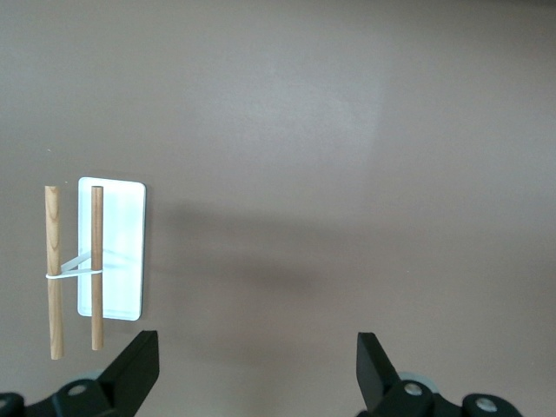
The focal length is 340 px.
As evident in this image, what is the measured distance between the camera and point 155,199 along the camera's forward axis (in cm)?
54.9

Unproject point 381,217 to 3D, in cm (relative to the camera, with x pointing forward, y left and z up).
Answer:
(55.7, -16.7, -0.9)

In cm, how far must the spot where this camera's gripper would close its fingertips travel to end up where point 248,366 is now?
48.5

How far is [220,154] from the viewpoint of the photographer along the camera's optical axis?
0.539 meters

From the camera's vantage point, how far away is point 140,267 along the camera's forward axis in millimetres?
560

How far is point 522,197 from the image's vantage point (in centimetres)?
55.4

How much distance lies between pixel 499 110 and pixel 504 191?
0.429 feet

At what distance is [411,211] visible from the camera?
1.824ft

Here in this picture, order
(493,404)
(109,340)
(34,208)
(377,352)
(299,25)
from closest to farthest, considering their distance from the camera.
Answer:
(493,404) → (377,352) → (299,25) → (34,208) → (109,340)

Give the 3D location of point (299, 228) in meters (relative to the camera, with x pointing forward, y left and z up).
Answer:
(0.559, -0.031, -0.026)

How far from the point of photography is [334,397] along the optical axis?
609 mm

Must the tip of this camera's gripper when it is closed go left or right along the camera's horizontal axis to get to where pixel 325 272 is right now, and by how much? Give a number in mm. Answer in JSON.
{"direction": "right", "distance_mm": 86}

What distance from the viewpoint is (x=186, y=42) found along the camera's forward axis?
0.512 m

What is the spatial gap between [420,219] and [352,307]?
0.623 ft

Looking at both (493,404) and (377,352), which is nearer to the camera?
(493,404)

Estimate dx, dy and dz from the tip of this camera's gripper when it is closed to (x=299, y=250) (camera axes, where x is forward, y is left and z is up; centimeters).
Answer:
(40.0, -4.1, -0.2)

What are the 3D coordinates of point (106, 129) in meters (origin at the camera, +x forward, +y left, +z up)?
(0.531, 0.277, 0.131)

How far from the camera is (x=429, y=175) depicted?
1.793ft

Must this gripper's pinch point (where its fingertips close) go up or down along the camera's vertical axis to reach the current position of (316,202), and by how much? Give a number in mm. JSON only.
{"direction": "up", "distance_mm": 78}

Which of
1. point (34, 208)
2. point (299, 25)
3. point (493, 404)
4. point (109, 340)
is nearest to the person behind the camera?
point (493, 404)

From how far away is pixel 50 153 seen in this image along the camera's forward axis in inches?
21.13

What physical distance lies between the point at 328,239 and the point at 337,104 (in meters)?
0.217

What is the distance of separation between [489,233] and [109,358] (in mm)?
694

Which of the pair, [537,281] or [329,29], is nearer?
[329,29]

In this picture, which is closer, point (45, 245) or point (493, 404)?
point (493, 404)

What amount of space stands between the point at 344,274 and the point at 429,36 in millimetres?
398

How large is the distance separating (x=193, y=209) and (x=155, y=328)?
0.733 feet
